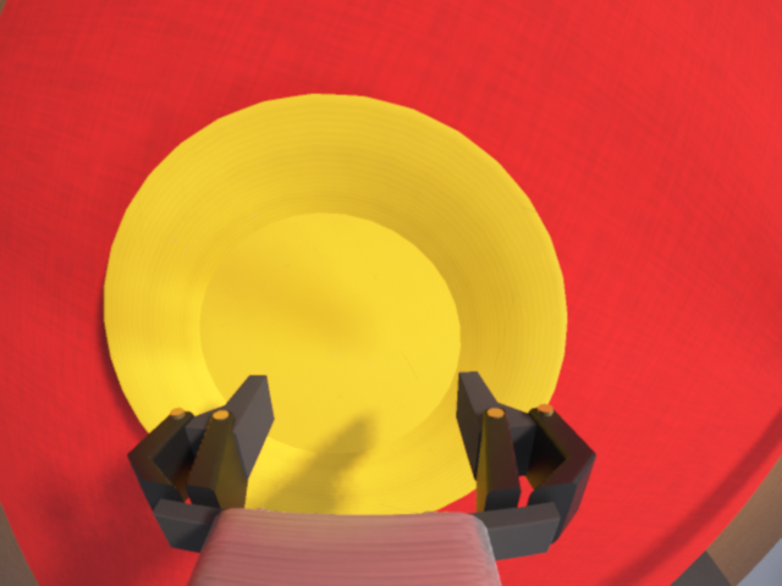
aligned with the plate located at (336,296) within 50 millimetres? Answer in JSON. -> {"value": true}
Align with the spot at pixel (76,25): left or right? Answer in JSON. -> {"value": "left"}
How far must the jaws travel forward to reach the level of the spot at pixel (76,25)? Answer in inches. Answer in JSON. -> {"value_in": 0.9}
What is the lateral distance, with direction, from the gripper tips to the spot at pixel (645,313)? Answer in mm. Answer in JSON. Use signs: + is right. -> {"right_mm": 137}
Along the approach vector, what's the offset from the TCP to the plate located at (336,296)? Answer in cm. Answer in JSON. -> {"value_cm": 2.7}
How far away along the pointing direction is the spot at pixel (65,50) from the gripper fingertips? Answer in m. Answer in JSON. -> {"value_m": 0.024}
